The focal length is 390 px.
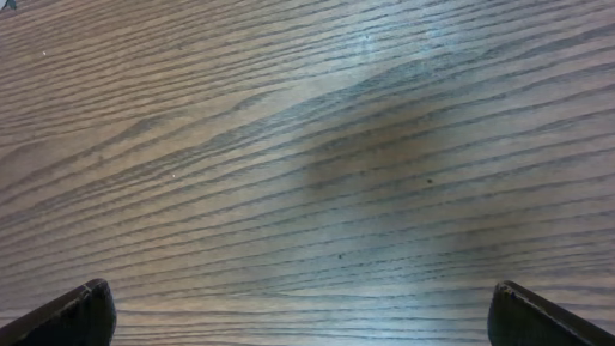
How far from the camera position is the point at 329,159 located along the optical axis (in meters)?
0.215

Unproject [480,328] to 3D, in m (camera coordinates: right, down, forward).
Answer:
(0.095, 0.085, 0.217)

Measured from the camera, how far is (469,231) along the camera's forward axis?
20.7 centimetres

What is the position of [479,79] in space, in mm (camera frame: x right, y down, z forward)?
(85, -46, 191)

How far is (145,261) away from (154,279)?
0.53 inches

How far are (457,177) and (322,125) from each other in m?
0.076

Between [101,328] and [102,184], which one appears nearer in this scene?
[101,328]

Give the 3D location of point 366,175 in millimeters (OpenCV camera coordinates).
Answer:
(32, 1, 213)

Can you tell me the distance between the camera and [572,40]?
17.9 cm

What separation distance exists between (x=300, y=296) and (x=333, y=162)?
0.085 metres

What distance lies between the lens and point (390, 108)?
0.203m

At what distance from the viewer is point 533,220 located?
20.0 centimetres

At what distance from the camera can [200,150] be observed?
0.231m

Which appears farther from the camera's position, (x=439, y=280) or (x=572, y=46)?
(x=439, y=280)

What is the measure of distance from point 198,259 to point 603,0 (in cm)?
25.3

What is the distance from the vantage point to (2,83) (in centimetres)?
25.2

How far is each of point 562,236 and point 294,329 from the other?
158 millimetres

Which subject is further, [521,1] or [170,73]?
[170,73]

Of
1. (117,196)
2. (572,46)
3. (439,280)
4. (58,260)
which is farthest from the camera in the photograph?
(58,260)

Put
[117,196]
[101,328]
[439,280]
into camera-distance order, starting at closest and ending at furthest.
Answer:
[101,328] → [439,280] → [117,196]

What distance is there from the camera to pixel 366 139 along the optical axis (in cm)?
20.9

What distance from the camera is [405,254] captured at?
217 mm

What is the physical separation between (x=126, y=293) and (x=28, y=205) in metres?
0.094
